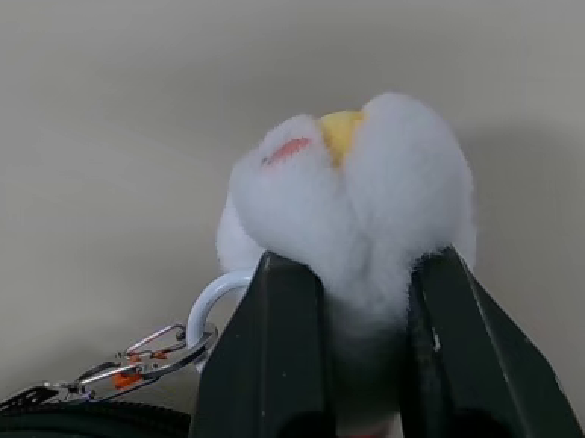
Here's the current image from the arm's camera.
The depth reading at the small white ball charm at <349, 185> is 8 cm.
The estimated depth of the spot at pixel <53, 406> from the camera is 12 cm.
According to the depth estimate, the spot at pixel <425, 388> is 7 cm from the camera.
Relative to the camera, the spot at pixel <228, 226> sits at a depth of 9 cm.
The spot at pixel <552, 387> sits 7 cm from the camera.
